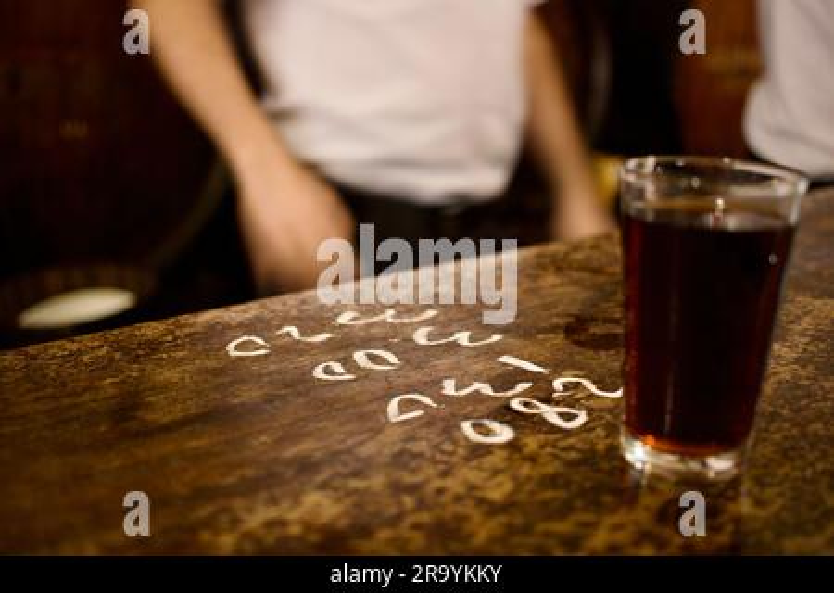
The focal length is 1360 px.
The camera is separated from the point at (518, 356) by 584 millimeters.
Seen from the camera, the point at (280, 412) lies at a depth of 527 millimeters.
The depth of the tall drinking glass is 480 millimeters.
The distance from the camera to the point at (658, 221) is 486 millimeters.
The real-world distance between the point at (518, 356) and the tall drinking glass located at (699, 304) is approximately 120 millimeters.
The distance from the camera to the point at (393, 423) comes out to 521 millimeters.
